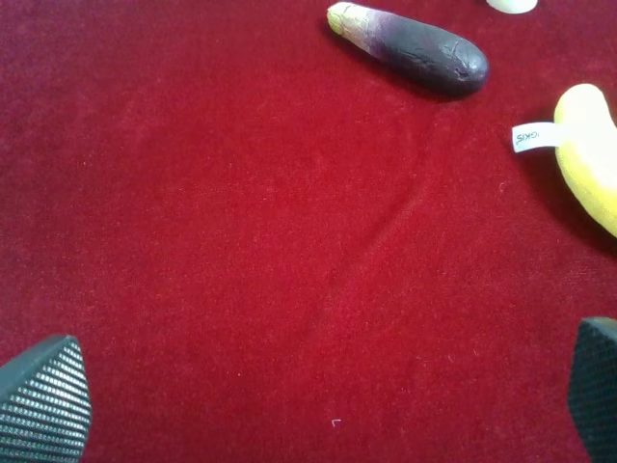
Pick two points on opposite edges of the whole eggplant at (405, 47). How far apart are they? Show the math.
True size ≈ 4.0 cm
Endpoints: (396, 69), (416, 22)
Size in pixels = √((416 − 396)² + (69 − 22)²) = 51 px
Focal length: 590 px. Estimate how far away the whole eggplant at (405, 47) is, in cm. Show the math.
Depth = focal length × true size / size in pixels = 590 × 4.0 / 51 = 46.3 cm
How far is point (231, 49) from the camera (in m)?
0.52
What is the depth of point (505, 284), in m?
0.40
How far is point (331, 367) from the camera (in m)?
0.37
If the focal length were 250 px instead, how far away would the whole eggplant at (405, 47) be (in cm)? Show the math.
Depth = focal length × true size / size in pixels = 250 × 4.0 / 51 = 19.6 cm
